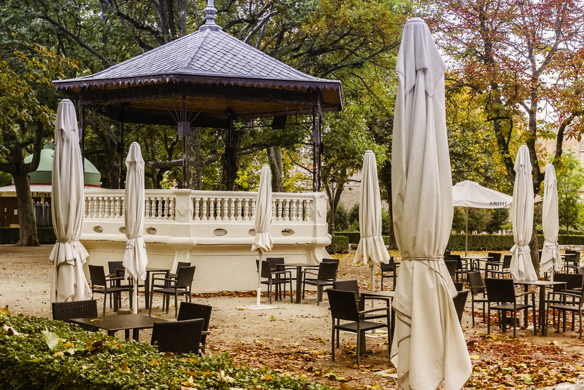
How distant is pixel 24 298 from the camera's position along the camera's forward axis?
13132 mm

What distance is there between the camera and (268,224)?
13.2m

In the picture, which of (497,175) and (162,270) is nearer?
(162,270)

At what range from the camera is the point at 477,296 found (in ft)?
50.7

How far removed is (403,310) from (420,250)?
498 millimetres

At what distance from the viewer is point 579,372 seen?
7435mm

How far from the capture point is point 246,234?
1619 cm

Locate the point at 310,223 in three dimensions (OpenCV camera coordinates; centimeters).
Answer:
(53, 80, 1721)

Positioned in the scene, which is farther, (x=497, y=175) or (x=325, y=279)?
(x=497, y=175)

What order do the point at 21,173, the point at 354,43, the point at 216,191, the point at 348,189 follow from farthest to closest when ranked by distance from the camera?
the point at 348,189 → the point at 21,173 → the point at 354,43 → the point at 216,191

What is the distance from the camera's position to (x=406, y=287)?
4.80 metres

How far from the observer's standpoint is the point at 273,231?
659 inches

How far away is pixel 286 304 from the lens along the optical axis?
13567 millimetres

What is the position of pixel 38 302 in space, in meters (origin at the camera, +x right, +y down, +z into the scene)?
(-5.30, 2.25, 12.62)

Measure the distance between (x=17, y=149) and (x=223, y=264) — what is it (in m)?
16.9

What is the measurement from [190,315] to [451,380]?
11.7 feet

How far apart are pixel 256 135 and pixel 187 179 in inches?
409

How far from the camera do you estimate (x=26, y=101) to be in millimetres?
16941

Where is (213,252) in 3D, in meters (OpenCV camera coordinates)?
(-2.05, 1.49, 15.79)

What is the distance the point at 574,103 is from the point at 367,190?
6942 mm

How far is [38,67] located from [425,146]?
21.0 metres

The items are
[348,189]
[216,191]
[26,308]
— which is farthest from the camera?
[348,189]
